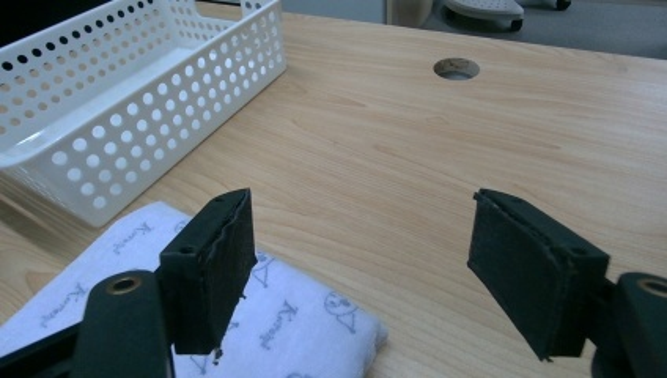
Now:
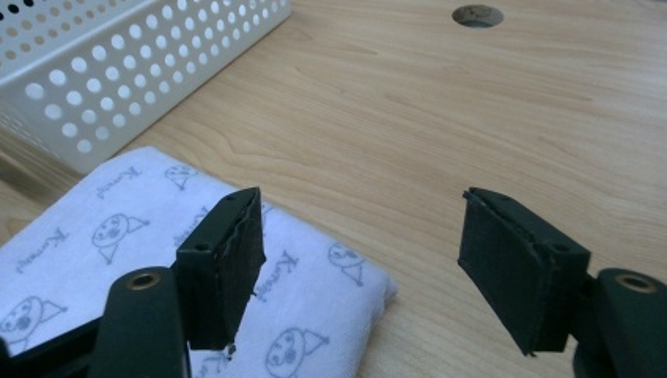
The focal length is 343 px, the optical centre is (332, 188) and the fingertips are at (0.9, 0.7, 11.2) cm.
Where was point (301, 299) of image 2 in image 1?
[300, 346]
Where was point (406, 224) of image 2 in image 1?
[395, 270]
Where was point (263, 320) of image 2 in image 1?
[267, 366]
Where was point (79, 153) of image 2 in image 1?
[94, 208]
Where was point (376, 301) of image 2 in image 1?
[368, 347]
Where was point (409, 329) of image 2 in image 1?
[400, 371]
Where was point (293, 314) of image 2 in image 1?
[294, 360]
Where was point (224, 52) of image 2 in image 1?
[225, 108]
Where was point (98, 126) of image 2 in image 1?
[112, 183]
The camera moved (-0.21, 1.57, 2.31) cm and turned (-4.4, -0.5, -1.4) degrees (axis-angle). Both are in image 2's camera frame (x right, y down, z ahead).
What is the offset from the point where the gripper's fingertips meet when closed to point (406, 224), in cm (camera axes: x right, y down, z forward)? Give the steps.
Same point in image 1: (395, 270)
Lens distortion: small
With the camera's turn undone = (395, 270) rotated by (4.4, 0.5, 1.4) degrees = (395, 244)
Shift in y = 244 - 224 = 20 px
Pixels from centre = 244 - 188 = 56 px
Depth = (focal length · move down - pixels from centre · move ahead) / shift = (343 · 1.57 - 56 · 2.31) / 20 = (538.51 - 129.36) / 20 = 409.15 / 20 = 20.5 cm
Right of the camera = (x - centre x) · depth / focal length = (406 - 332) · 20.5 / 343 = 4.4 cm
Down from the camera = (y - centre y) · depth / focal length = (224 - 188) · 20.5 / 343 = 2.2 cm
Offset = (right, down, depth) - fingertips = (4.4, 2.2, 20.5) - (0.9, 0.7, 11.2) = (3.5, 1.5, 9.3) cm
Would the fingertips close on that exact spot? no
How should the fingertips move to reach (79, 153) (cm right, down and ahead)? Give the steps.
Same point in image 1: (94, 208)
Lens distortion: small
With the camera's turn undone = (94, 208) rotated by (4.4, 0.5, 1.4) degrees = (99, 176)
Shift in y = 176 - 153 = 23 px
Pixels from centre = 176 - 188 = -12 px
Depth = (focal length · move down - pixels from centre · move ahead) / shift = (343 · 1.57 - (-12) · 2.31) / 23 = (538.51 - (-27.72)) / 23 = 566.23 / 23 = 24.6 cm
Right of the camera ≈ -18.3 cm
Down from the camera ≈ -2.5 cm
Offset = (right, down, depth) - fingertips = (-18.3, -2.5, 24.6) - (0.9, 0.7, 11.2) = (-19.2, -3.2, 13.4) cm
Would the fingertips close on that exact spot? no
